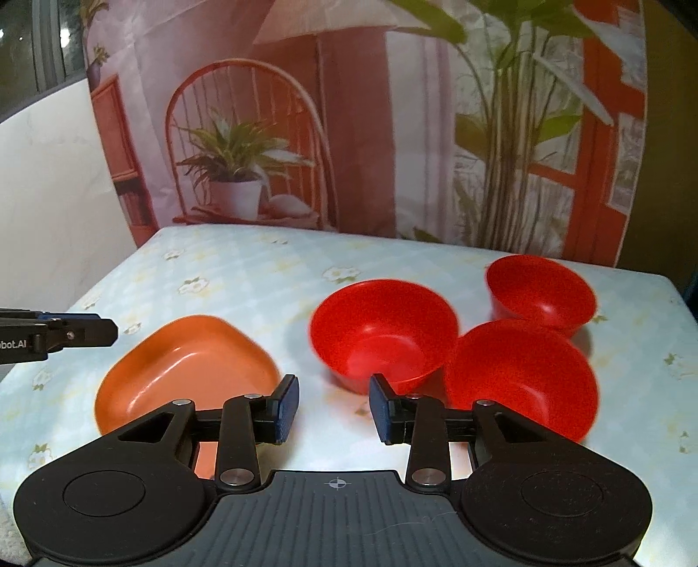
distance the orange plate at pixel x=183, y=371 and the table at pixel x=244, y=271
[millimetres]
195mm.

The point at x=215, y=89 vs the orange plate at pixel x=183, y=371, which is nearer the lens?
The orange plate at pixel x=183, y=371.

From the camera, how far is the table at pixel x=244, y=271? [millimetres]
439mm.

Which one's further back, the point at x=457, y=95 or the point at x=516, y=404?
The point at x=457, y=95.

The point at x=176, y=365 and the point at x=215, y=89: distance? [millimetres]
520mm.

If I'm looking through this camera, how far away is the point at x=196, y=292? [millimetres]
413mm.

which of the point at x=176, y=365 and the point at x=327, y=131 does the camera see from farther away
The point at x=327, y=131.

